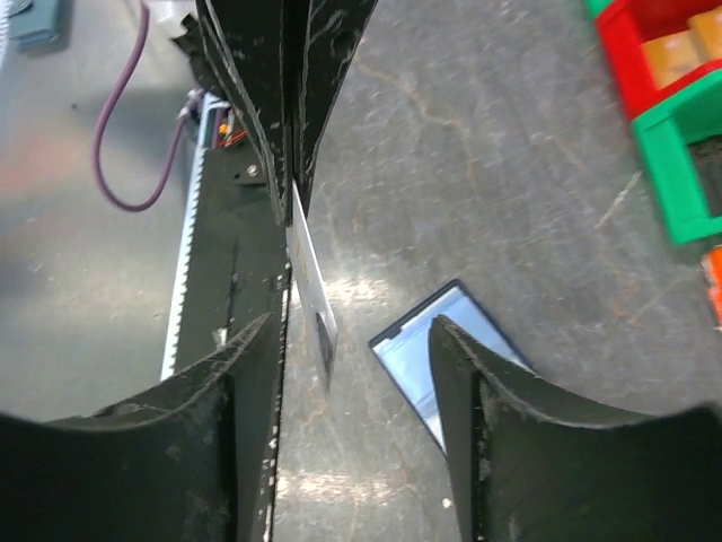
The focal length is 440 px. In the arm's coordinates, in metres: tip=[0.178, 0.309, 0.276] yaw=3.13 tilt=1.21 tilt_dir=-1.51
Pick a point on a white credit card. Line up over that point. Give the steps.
White credit card: at (319, 318)
Where the gripper would land: (406, 382)
Offset right in the image ≈ -0.011 m
Offset up in the image ≈ 0.002 m
Image right, in the arm's axes = (cos(yaw), sin(yaw)) = (cos(3.13), sin(3.13)) = (-1.000, 0.012)
Image up, in the arm's axes = (-sin(yaw), cos(yaw)) = (-0.012, -1.000)
Move = offset right * image right + offset up * image up = -0.011 * (-1.000, 0.012) + 0.002 * (-0.012, -1.000) = (0.011, -0.002) m
Goal = tip + move = (0.178, 0.309) + (0.011, -0.002) = (0.189, 0.307) m
Length of the move = sqrt(0.011^2 + (-0.002)^2) = 0.011 m
Already lined up (within 0.02 m)? 0.011 < 0.02, so yes
